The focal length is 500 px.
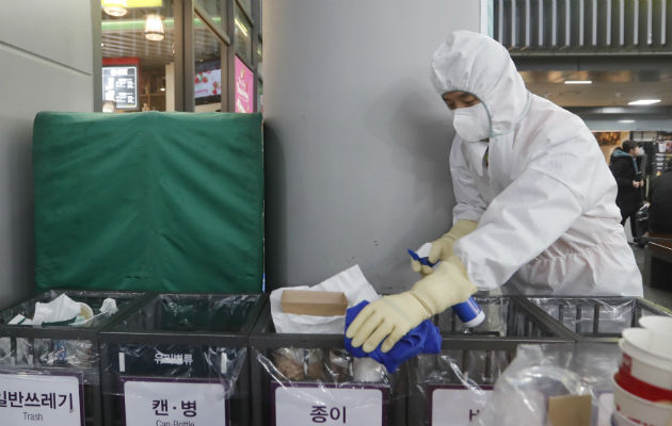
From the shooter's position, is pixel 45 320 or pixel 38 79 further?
pixel 38 79

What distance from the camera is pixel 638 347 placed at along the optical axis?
474mm

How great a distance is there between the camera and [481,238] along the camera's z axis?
1.05 metres

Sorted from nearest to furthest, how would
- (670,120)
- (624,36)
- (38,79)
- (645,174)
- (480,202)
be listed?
(480,202), (38,79), (624,36), (645,174), (670,120)

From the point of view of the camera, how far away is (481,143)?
4.49ft

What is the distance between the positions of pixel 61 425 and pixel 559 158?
1192 mm

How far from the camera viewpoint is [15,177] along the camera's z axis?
1675mm

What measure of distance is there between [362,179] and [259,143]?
32cm

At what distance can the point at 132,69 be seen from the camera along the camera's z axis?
5.56m

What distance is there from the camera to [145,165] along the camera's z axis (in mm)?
1518

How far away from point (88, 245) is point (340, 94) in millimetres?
908

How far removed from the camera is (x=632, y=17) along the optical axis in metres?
5.45

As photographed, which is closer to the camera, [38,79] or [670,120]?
[38,79]

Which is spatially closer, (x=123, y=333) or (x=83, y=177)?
(x=123, y=333)

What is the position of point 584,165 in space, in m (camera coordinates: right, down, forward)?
(0.55, -0.10, 1.11)

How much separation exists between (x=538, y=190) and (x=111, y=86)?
213 inches

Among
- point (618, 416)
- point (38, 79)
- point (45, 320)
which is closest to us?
point (618, 416)

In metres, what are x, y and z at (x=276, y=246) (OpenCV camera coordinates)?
(-0.19, 0.11, 1.65)

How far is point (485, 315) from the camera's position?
1.28 metres

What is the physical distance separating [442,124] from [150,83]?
5800 mm

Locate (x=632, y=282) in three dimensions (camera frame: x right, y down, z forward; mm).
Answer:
(853, 201, 1451)

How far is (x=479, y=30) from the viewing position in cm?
156

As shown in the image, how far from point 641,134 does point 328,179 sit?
982 cm
